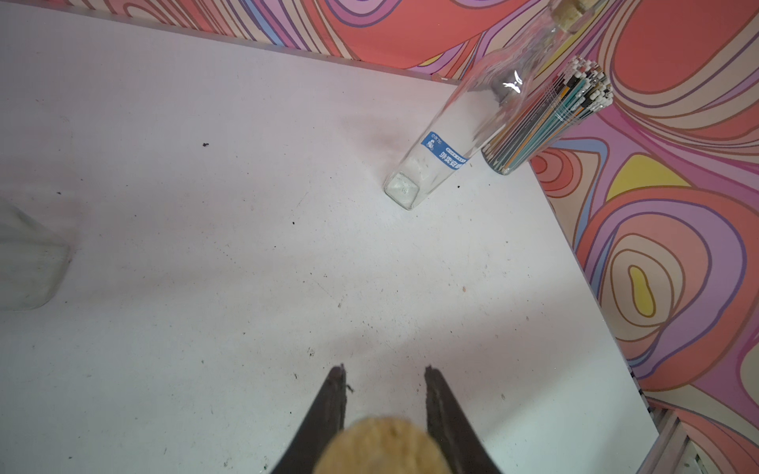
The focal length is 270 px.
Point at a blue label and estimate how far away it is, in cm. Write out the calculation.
Location: (433, 142)
Endpoints: (425, 137), (461, 165)
Span in the image = √((461 - 425)² + (165 - 137)²) = 46 px
Actual span ≈ 4.9 cm
Distance = focal length · actual span / span in the image = 270 · 4.9 / 46 = 28.8 cm
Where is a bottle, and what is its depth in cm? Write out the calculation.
Location: (483, 104)
Endpoints: (464, 77), (515, 115)
Span in the image = √((515 - 464)² + (115 - 77)²) = 64 px
Actual span ≈ 5.8 cm
Distance = focal length · actual span / span in the image = 270 · 5.8 / 64 = 24.5 cm
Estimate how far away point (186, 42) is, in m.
0.33
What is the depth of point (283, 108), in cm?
35.8
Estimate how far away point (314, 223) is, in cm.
31.8
